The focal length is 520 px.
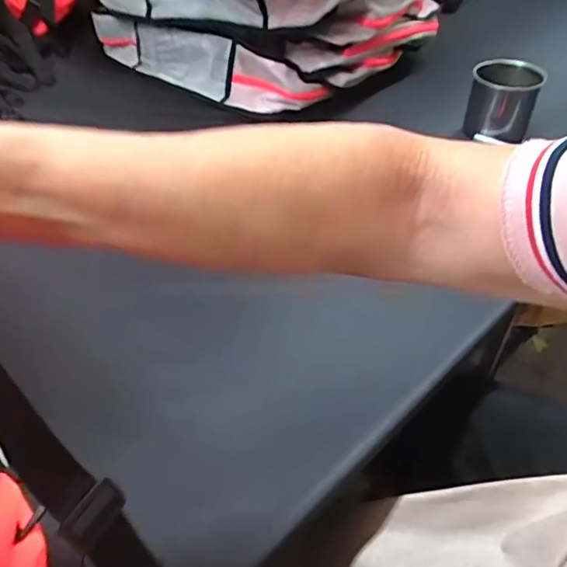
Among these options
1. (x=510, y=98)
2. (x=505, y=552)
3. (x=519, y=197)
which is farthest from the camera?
(x=510, y=98)

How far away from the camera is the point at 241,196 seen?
0.257 metres

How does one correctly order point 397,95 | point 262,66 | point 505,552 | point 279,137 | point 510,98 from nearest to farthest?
point 279,137
point 505,552
point 510,98
point 262,66
point 397,95

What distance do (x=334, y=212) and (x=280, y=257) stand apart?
4.0cm

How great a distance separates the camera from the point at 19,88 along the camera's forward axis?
964 mm

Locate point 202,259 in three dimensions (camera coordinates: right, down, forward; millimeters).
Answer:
(-43, -13, 279)

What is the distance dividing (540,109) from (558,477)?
541 mm

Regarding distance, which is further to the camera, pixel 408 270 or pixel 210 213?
pixel 408 270

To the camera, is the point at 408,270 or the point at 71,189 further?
the point at 408,270

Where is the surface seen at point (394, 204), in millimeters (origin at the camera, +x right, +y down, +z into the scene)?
(59, -41, 274)

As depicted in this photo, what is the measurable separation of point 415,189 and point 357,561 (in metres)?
0.368

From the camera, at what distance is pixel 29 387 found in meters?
0.500

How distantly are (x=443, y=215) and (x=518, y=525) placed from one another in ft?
1.193

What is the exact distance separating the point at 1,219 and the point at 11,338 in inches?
10.68

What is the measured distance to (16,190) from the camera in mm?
241

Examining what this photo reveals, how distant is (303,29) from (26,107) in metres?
0.502

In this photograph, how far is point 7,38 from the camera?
0.996 metres

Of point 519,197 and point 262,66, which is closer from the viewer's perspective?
point 519,197

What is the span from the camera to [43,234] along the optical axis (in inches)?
10.08

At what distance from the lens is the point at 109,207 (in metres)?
0.251

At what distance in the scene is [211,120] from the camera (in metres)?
0.927

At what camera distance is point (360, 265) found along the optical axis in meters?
0.301

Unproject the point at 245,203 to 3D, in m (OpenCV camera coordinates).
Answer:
(-0.019, -0.040, 0.259)
